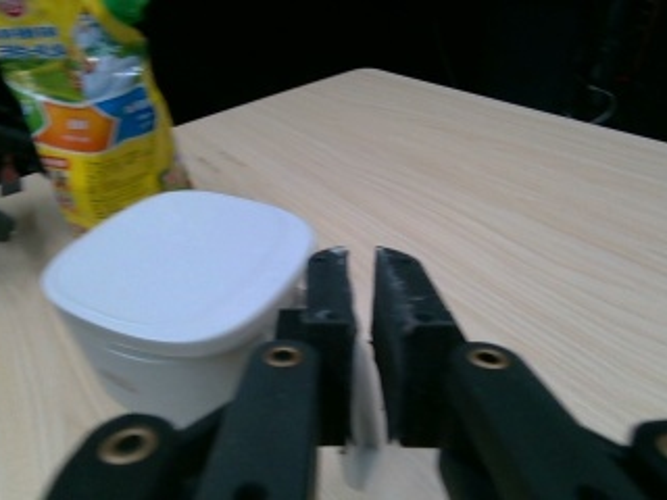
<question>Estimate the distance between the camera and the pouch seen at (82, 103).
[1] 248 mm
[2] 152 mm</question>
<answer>1</answer>
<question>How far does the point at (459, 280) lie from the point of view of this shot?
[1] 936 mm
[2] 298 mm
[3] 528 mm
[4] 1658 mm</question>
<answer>2</answer>
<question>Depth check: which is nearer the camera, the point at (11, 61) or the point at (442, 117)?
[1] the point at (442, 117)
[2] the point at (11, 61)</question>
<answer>2</answer>
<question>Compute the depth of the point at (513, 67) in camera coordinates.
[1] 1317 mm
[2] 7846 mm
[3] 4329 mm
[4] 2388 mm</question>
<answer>1</answer>
